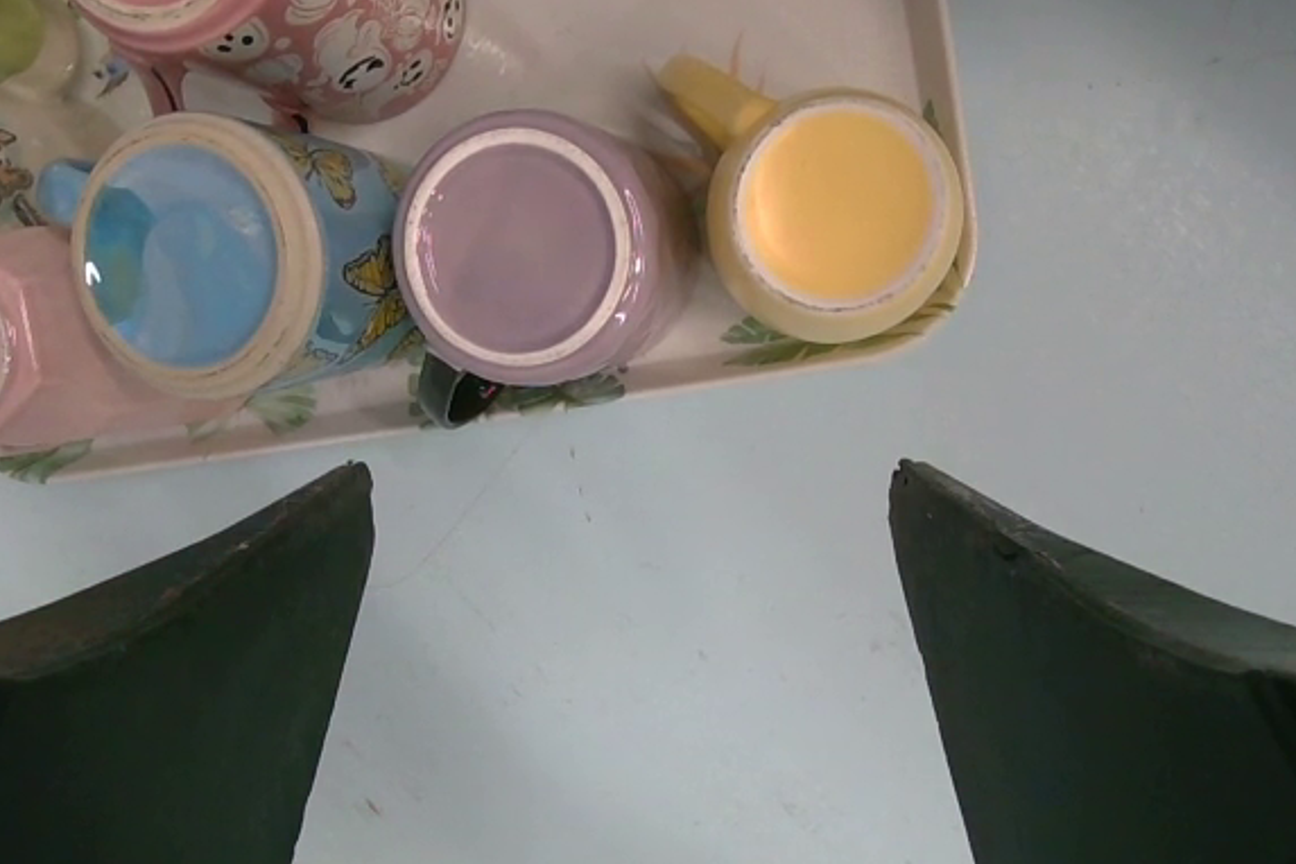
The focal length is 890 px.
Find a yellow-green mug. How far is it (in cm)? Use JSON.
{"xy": [837, 200], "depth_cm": 23.0}
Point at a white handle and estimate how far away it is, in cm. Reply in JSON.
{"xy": [53, 71], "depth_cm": 36.8}
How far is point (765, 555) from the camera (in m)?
0.348
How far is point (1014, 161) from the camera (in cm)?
31.7
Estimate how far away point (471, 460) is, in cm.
36.8
